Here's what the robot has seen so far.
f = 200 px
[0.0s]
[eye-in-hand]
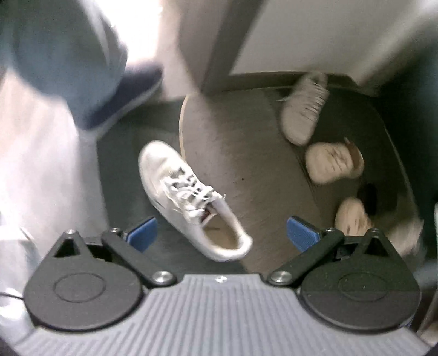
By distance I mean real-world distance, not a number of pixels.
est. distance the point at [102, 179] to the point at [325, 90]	26 in.
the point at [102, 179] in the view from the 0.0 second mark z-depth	15 in.
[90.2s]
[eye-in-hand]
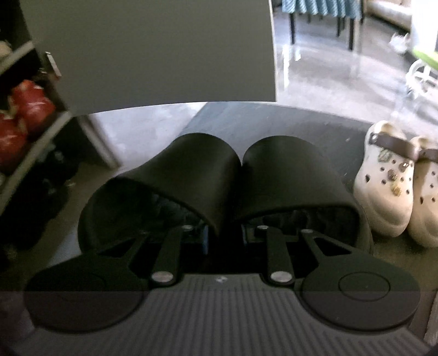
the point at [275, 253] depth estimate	3 in.
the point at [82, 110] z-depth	15 in.
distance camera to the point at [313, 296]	2 in.
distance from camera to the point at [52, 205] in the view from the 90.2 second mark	16 in.
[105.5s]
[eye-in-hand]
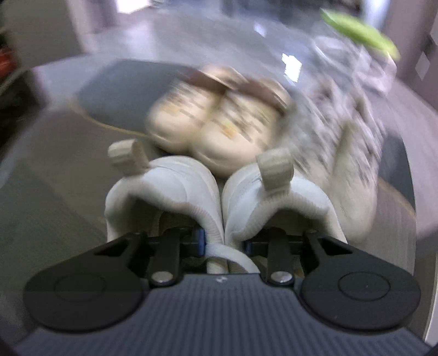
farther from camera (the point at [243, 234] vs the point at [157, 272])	The point at [243, 234].
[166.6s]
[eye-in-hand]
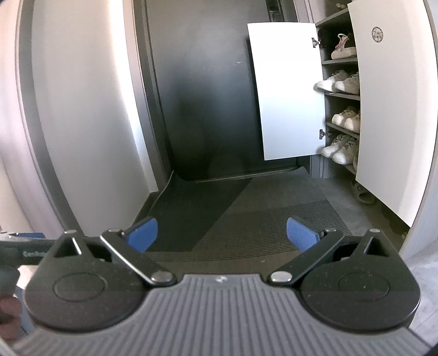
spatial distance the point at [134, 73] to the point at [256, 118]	30 in.
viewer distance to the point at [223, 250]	34 in.
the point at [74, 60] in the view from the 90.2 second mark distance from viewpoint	11 in.
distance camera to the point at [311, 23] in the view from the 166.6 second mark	31 in.
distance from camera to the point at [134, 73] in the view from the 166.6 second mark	37 in.
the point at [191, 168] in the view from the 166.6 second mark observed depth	52 in.
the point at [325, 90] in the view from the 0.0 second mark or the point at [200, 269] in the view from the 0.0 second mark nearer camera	The point at [200, 269] in the view from the 0.0 second mark.
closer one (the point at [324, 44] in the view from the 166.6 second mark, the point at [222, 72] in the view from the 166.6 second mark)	The point at [324, 44] in the view from the 166.6 second mark.
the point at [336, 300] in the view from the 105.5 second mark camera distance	2 in.
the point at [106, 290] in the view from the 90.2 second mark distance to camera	2 in.
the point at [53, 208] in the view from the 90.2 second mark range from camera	16 in.
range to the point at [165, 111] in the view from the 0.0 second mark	19 in.
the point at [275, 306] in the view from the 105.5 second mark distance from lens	2 in.
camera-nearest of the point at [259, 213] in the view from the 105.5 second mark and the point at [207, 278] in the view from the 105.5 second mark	The point at [207, 278] in the view from the 105.5 second mark.
